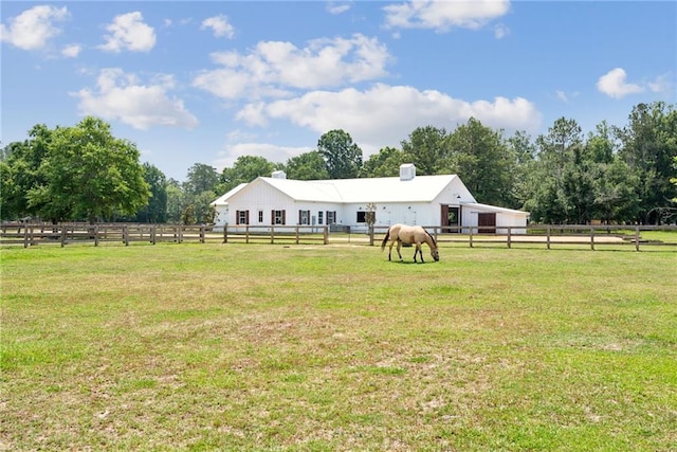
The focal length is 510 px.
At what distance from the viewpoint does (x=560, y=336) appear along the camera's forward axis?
6.37 metres

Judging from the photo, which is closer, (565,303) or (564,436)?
(564,436)

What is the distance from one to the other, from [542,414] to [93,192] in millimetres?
33635

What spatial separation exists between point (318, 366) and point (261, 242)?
72.3 feet

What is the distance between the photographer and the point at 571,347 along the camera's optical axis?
587 centimetres

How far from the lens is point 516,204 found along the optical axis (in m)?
56.2

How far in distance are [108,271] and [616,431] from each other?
12.1 metres

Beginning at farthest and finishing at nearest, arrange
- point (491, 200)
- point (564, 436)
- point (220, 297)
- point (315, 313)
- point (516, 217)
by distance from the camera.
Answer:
point (491, 200), point (516, 217), point (220, 297), point (315, 313), point (564, 436)

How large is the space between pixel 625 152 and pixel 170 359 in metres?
60.8

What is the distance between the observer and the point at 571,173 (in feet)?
140

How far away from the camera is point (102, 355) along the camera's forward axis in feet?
18.3

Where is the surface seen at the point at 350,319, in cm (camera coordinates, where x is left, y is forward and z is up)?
(-17, 731, -132)

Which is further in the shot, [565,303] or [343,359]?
[565,303]

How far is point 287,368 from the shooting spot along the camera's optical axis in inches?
203

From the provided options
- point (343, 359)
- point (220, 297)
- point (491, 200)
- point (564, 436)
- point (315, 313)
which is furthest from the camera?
point (491, 200)

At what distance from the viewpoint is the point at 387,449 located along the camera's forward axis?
355 cm

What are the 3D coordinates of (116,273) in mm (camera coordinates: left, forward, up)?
(5416, 12586, -1163)

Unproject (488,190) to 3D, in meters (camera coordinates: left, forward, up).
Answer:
(-15.80, 54.38, 3.80)

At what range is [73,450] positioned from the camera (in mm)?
3543

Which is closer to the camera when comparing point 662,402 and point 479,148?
point 662,402

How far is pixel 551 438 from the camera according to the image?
144 inches

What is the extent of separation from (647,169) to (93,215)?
52677 mm

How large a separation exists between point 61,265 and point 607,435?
47.9ft
